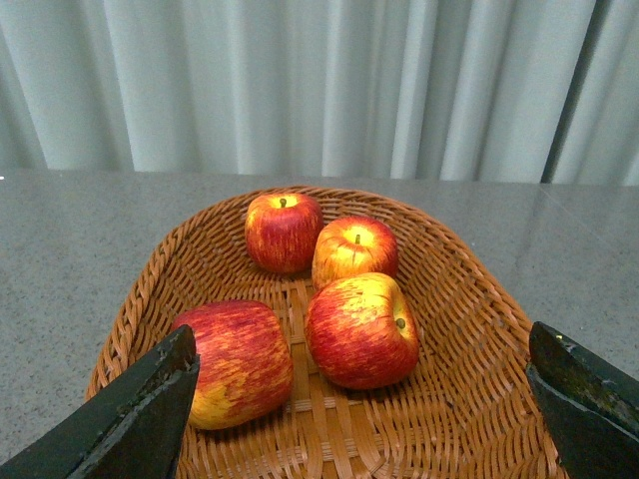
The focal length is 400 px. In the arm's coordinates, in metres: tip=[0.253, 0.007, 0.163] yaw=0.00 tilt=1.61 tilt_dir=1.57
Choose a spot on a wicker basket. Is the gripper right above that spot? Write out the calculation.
Wicker basket: pixel (470, 298)
Going straight down, the gripper lands: below the image
Offset right in the image ~ 0.099 m
Offset up in the image ~ 0.143 m
Image right, in the arm's axes = (cos(yaw), sin(yaw)) = (cos(0.00), sin(0.00)) = (1.000, 0.000)
Image up, in the arm's axes = (-sin(yaw), cos(yaw)) = (0.000, 1.000)
Move = offset right * image right + offset up * image up = 0.099 * (1.000, 0.000) + 0.143 * (0.000, 1.000) = (0.099, 0.143) m
Target = tip + move = (0.253, 0.007) + (0.099, 0.143) = (0.352, 0.150) m
Length of the move = sqrt(0.099**2 + 0.143**2) = 0.174 m
Lined up (within 0.02 m)? 0.174 >= 0.02, so no
